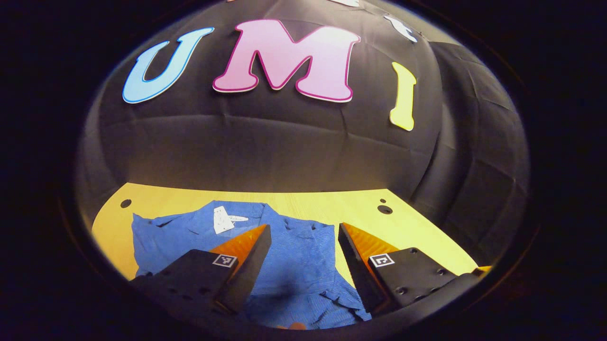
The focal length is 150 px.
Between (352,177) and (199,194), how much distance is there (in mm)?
480

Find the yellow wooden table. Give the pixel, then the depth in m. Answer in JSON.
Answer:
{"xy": [417, 223], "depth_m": 0.380}

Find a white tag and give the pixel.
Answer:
(222,219)

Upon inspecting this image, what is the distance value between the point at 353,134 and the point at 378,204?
0.943 feet

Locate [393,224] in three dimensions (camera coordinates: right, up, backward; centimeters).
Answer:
(27.5, -17.3, -37.9)

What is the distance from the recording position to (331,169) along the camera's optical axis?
1.405 ft

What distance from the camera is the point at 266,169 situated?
0.397 metres

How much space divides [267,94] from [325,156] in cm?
23.5

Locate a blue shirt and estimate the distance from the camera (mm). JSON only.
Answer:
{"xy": [293, 265], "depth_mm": 216}

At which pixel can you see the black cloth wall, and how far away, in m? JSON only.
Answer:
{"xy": [285, 152], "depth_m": 0.383}

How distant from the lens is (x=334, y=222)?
375mm

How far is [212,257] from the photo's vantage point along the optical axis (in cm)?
6.2

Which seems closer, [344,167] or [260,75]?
[260,75]

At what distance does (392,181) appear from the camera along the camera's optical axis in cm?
55.1

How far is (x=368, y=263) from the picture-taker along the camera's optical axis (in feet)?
0.216

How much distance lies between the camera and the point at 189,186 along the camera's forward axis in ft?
1.185

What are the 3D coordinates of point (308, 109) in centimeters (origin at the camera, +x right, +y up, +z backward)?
(1.3, 17.6, -33.0)

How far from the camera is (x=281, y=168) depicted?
40.9 centimetres

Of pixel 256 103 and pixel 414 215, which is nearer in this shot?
pixel 256 103

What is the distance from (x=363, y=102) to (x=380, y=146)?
6.82 inches

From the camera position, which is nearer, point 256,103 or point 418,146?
point 256,103
